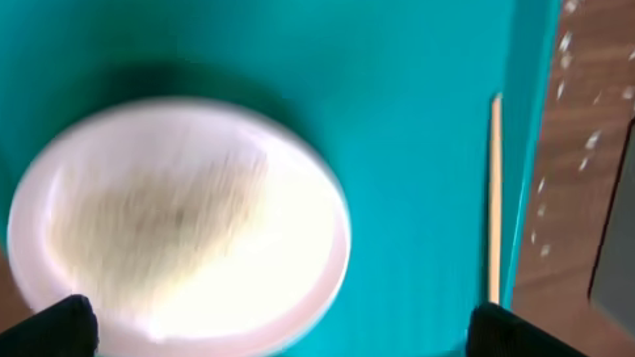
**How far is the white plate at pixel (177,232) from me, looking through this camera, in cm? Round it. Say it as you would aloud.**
twenty-five centimetres

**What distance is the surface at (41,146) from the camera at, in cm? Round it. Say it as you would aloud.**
twenty-one centimetres

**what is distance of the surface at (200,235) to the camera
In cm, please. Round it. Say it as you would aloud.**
twenty-five centimetres

